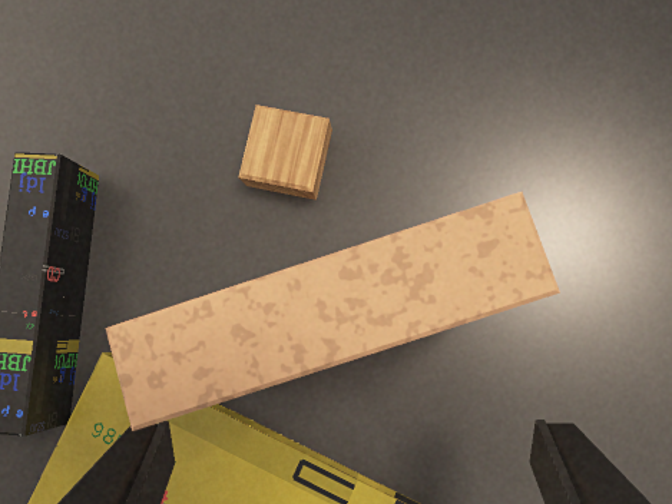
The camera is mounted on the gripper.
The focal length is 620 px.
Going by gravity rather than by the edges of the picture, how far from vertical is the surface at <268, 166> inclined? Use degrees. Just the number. 90
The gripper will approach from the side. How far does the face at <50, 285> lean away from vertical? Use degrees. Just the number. 1
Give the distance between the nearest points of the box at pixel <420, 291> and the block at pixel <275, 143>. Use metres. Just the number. 0.037
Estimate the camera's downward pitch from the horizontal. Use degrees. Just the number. 81
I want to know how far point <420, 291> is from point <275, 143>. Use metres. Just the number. 0.119
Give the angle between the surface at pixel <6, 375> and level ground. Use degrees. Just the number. 0
